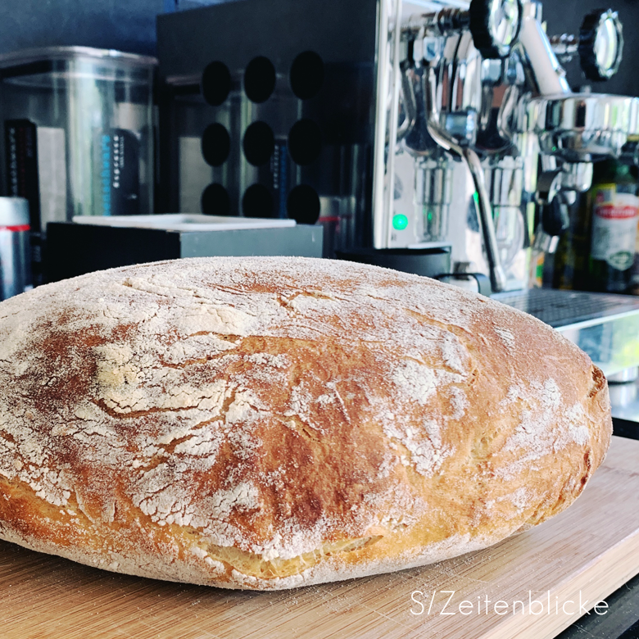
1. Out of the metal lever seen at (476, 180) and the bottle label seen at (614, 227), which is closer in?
The metal lever is closest.
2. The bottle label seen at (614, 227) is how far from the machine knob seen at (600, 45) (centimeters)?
About 31.6 centimetres.
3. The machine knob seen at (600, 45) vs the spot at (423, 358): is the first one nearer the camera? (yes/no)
no
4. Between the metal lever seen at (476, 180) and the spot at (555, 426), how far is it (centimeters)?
Approximately 35.2 centimetres.
